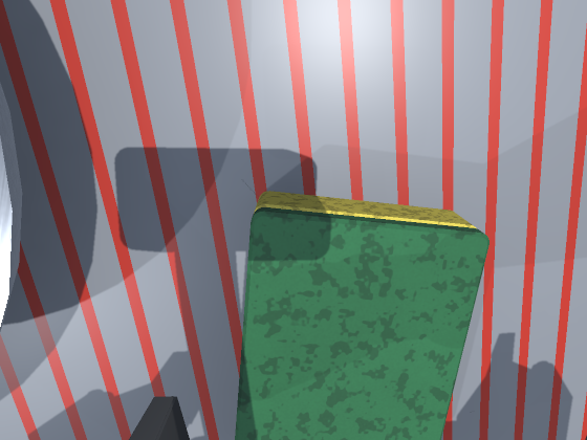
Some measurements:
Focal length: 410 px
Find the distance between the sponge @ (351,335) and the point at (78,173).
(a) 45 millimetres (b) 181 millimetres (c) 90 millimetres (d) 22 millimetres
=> c
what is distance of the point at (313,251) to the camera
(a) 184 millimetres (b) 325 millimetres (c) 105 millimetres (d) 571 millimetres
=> c
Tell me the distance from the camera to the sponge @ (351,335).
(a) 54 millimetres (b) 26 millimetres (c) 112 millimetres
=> c
